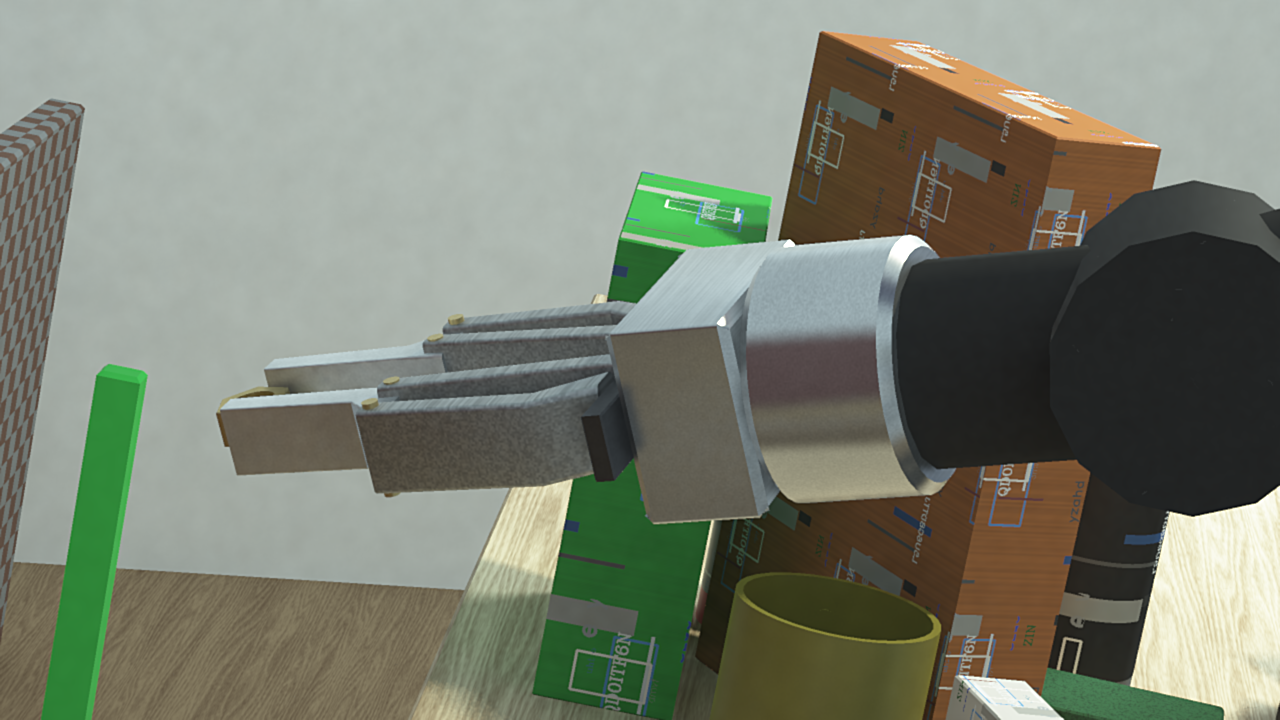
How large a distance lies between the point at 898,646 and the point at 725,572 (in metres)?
0.222

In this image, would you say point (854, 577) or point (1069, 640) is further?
point (1069, 640)

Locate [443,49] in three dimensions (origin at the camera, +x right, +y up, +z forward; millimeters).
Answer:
(-234, 370, 4844)

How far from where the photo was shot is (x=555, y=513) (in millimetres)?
2005

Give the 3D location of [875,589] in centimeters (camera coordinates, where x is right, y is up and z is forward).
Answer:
(9.6, -9.3, 165.2)

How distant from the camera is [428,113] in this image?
191.35 inches

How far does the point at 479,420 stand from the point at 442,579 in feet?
13.092

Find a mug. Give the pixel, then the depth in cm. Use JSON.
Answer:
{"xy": [819, 663], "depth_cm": 158.0}

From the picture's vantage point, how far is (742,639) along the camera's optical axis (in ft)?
5.248

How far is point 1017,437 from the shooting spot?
1.029 metres

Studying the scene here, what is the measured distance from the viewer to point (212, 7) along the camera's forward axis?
4.724 meters

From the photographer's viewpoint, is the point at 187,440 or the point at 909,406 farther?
the point at 187,440

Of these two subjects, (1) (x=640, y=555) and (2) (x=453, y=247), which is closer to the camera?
(1) (x=640, y=555)

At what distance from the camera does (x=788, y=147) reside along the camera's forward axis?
16.566ft

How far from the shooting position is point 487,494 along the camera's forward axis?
5032 mm

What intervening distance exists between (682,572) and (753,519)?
8.0cm

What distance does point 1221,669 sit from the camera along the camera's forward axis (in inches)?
77.05

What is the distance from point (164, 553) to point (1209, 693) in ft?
10.168
